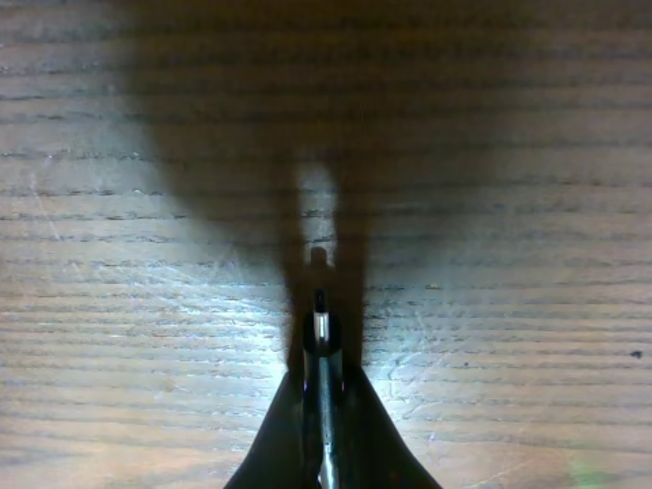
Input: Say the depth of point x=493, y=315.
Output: About 8.2 centimetres
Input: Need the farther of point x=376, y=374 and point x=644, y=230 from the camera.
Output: Point x=376, y=374
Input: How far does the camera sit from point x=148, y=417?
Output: About 10.7 centimetres
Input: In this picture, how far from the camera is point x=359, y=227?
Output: About 6.8 centimetres
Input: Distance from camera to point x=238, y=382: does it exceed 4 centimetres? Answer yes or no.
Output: Yes
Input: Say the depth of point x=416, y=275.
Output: About 7.5 centimetres
